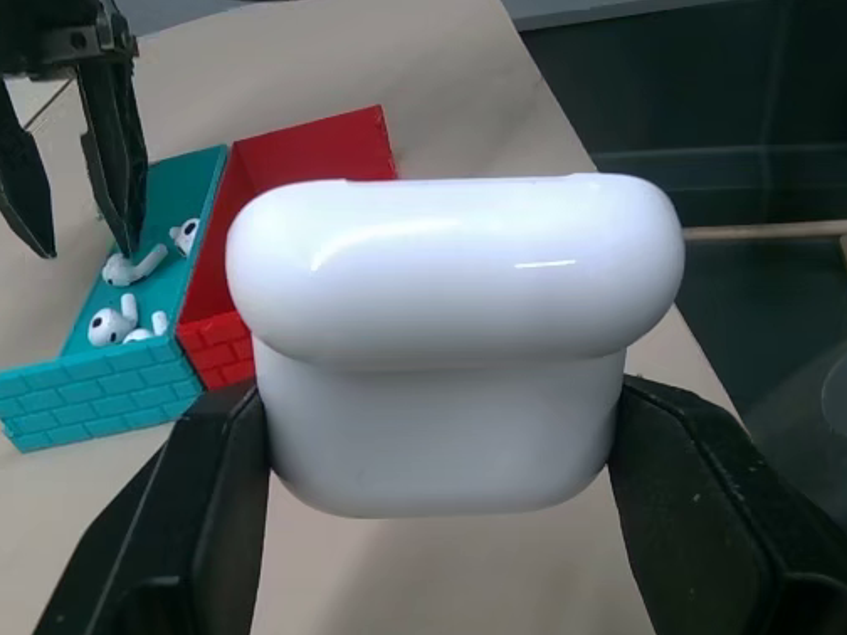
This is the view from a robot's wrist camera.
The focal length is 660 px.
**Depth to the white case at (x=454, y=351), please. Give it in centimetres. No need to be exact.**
7

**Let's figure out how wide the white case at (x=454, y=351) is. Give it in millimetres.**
47

